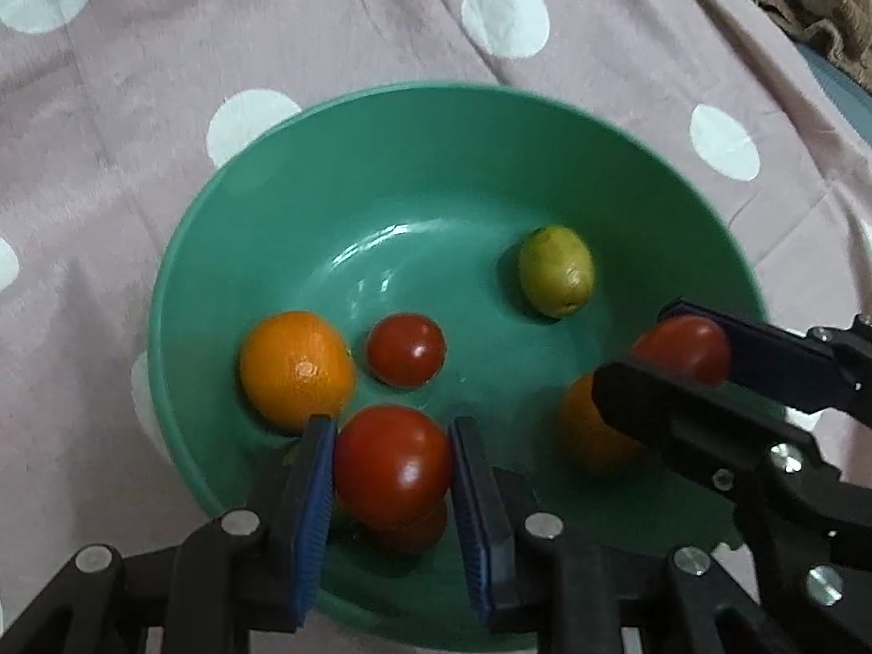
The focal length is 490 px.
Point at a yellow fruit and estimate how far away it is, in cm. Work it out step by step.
Pixel: (555, 263)
Opposite edges: (556, 226), (556, 317)
Apparent size = 317 - 226 = 91 px
Real size ≈ 4.1 cm
Distance = focal length · real size / apparent size = 490 · 4.1 / 91 = 22.1 cm
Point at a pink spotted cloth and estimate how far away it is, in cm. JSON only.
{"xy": [24, 16], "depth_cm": 17.4}
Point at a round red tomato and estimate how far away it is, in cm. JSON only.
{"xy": [389, 455], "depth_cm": 10.5}
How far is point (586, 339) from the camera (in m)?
0.218
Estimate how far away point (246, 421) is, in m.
0.172
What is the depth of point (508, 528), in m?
0.078
